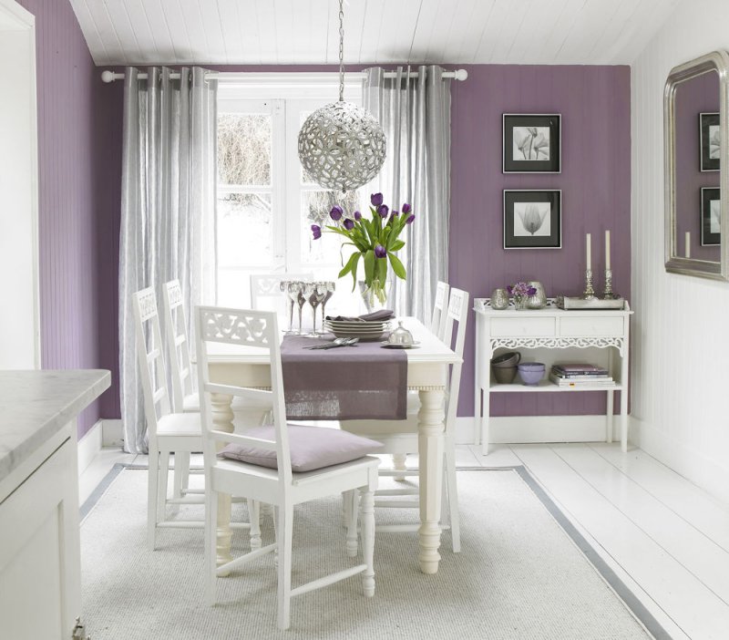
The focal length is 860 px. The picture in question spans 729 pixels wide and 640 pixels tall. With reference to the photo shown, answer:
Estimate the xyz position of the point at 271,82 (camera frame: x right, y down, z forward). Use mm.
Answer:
(-530, -1347, 4898)

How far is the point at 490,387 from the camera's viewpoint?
478 cm

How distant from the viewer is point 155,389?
16.3 feet

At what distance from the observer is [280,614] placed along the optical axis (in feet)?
8.60

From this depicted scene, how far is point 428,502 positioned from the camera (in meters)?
3.11

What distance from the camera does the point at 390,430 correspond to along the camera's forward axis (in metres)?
3.27

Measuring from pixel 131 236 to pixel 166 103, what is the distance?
2.48 feet

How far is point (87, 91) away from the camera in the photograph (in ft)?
15.4

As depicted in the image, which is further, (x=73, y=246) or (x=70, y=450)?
(x=73, y=246)

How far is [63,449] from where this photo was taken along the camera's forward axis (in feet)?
4.49

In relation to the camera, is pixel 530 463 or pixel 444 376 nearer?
pixel 444 376

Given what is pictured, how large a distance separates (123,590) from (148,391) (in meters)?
0.71

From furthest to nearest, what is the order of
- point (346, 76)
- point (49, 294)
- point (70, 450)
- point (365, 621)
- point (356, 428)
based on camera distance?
1. point (346, 76)
2. point (49, 294)
3. point (356, 428)
4. point (365, 621)
5. point (70, 450)

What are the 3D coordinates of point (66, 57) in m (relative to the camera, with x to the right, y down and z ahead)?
(-1.47, -1.29, 4.26)

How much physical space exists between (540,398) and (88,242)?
2.74 m

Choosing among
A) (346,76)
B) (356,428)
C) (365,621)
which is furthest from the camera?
(346,76)

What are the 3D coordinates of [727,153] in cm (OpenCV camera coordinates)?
(159, -73, 377)

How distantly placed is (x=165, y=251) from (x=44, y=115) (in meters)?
1.09

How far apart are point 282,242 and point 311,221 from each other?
8.1 inches

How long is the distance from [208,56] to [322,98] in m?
0.68

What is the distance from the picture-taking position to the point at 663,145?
4.47 m

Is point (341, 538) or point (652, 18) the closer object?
point (341, 538)

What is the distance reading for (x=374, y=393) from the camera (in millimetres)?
3041
